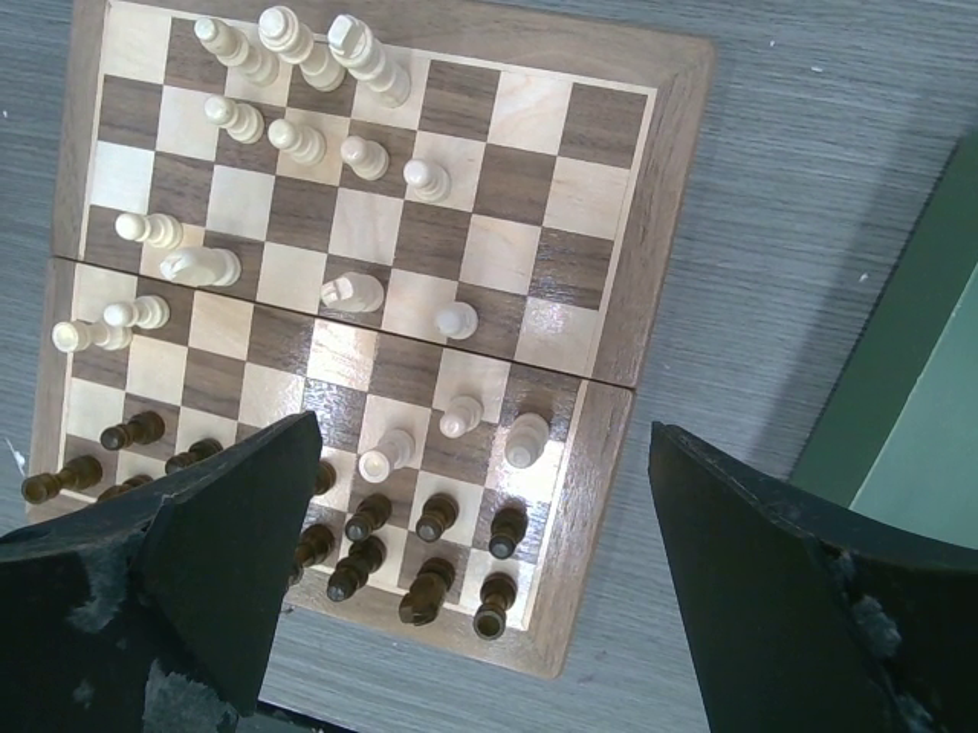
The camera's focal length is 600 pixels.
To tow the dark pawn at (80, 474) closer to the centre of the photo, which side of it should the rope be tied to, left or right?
right
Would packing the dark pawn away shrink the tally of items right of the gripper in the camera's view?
no
